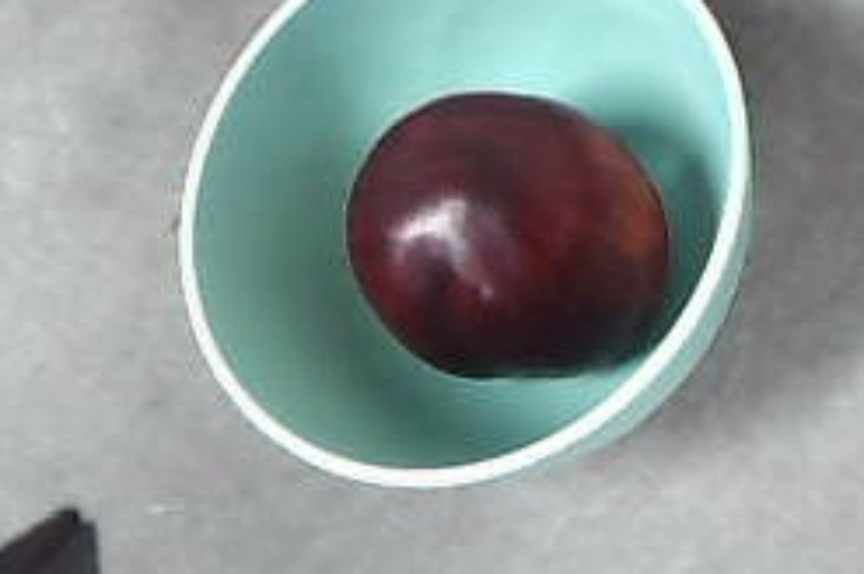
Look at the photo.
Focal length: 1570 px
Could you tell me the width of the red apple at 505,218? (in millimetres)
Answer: Around 64 millimetres across.
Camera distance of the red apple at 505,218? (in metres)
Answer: It's roughly 0.295 metres from the lens.
